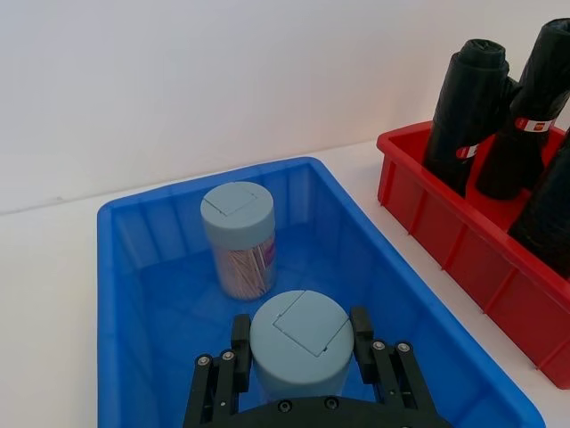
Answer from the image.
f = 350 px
Query: Tell me by how much the spot at pixel column 191, row 242 is farther from the camera than the spot at pixel column 321, row 323.
Result: 12.8 centimetres
Query: What's the camera's distance to the spot at pixel column 258, row 43?
Result: 33.7 centimetres
Query: depth of the spot at pixel column 144, row 359
Result: 21.4 centimetres
Query: How distant is the spot at pixel column 258, row 43 from the spot at pixel column 179, row 355?
Result: 28.1 centimetres
Query: Tell me the distance between the camera and the spot at pixel column 179, row 355.
Result: 23.9 centimetres
Query: in the picture how much farther away the spot at pixel column 29, row 107 is than the spot at pixel column 293, row 353
Result: 13.7 centimetres
Query: I want to know how far the spot at pixel column 29, row 107 is from the spot at pixel column 293, row 353.
Result: 30.5 centimetres
